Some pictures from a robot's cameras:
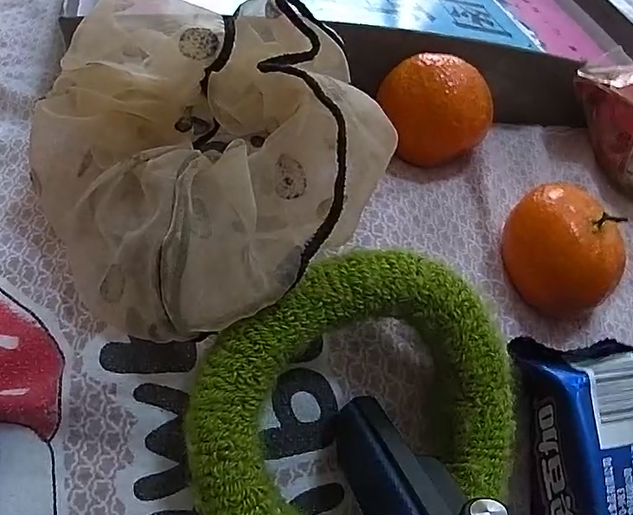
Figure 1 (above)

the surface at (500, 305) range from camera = 14.4 cm
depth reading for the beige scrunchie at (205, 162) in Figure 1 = 10.9 cm
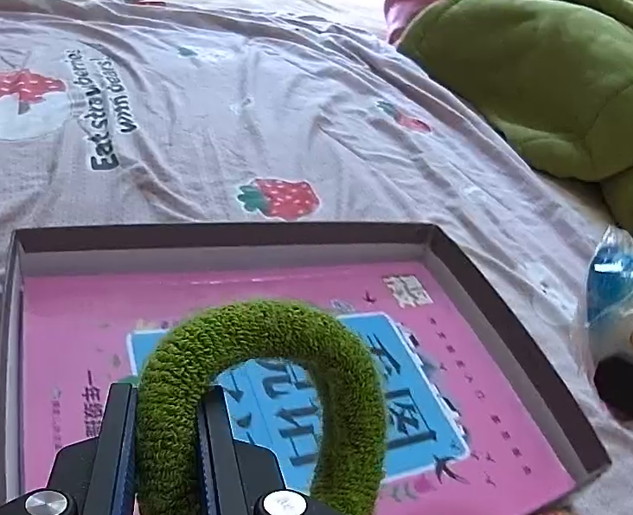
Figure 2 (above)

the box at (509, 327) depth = 34.1 cm
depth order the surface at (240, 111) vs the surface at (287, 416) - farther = the surface at (240, 111)
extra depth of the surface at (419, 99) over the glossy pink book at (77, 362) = 45.4 cm
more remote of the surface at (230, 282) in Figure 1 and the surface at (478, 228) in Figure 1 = the surface at (478, 228) in Figure 1
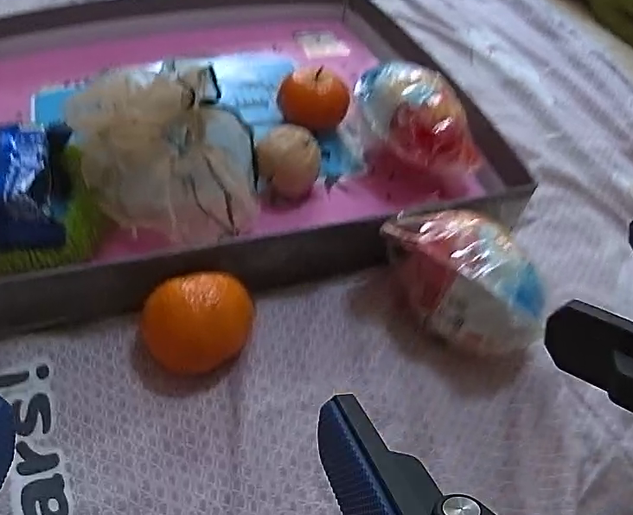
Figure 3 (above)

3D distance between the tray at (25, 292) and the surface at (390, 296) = 14.6 cm
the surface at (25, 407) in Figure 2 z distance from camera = 21.7 cm
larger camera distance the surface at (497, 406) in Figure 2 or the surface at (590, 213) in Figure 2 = the surface at (590, 213) in Figure 2
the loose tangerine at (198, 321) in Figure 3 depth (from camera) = 17.5 cm
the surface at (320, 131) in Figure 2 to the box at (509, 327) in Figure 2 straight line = 29.6 cm
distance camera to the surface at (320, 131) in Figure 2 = 54.6 cm
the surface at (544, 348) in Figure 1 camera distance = 12.6 cm
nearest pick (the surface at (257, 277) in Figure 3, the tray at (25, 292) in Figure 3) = the tray at (25, 292) in Figure 3
